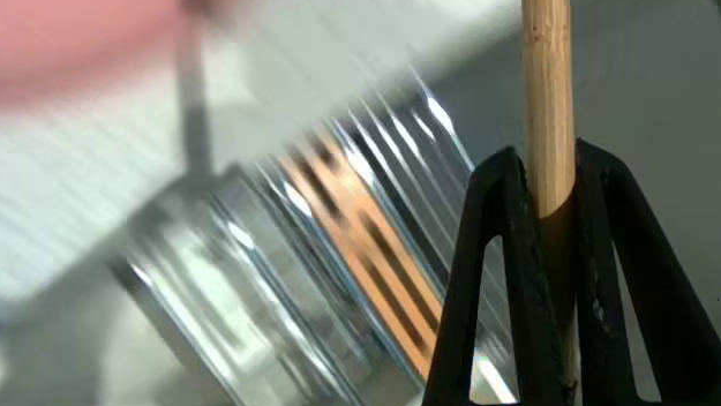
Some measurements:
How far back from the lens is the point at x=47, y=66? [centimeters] Approx. 24.4 centimeters
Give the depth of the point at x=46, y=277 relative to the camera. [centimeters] Approx. 25.1 centimeters
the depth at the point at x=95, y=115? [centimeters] Approx. 26.0 centimeters
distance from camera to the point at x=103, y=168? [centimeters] Approx. 25.9 centimeters
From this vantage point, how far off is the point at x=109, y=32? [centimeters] Approx. 24.9 centimeters
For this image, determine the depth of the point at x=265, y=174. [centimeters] Approx. 27.6 centimeters
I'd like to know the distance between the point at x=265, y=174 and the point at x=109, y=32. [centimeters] Approx. 6.7 centimeters
